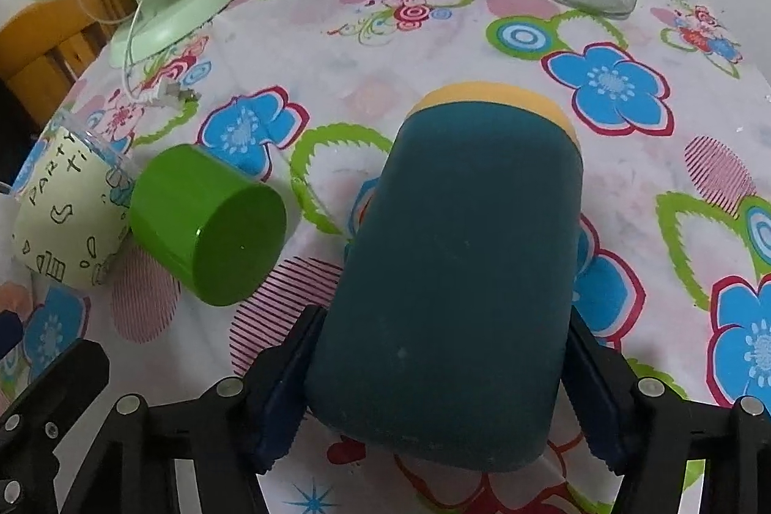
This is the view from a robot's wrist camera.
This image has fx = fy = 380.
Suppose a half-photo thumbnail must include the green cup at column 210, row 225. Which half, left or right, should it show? left
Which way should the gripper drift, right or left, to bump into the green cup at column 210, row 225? left
